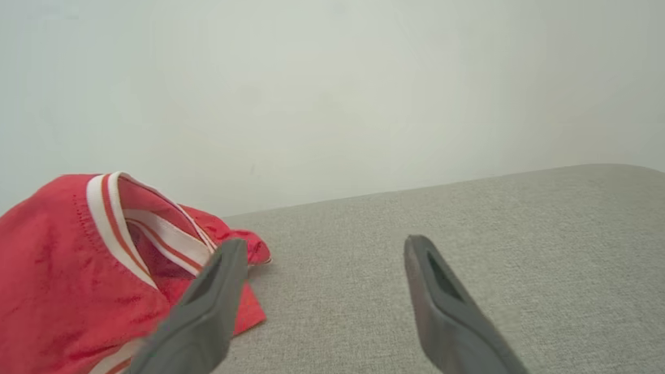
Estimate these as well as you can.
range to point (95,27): 22.0in.
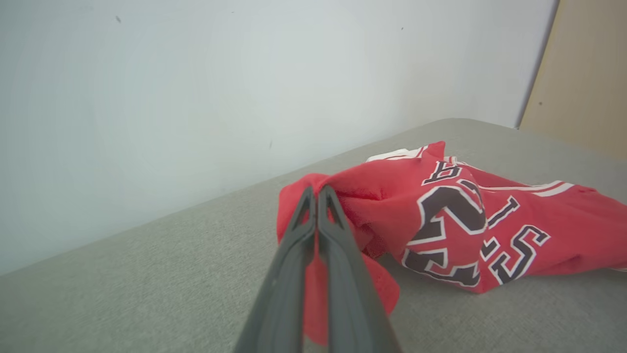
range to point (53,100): 12.9in.
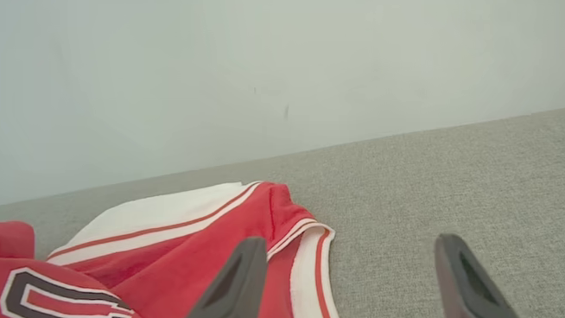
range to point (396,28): 21.4in.
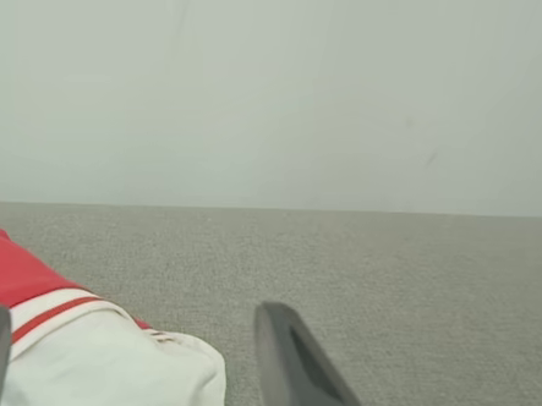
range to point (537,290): 15.6in.
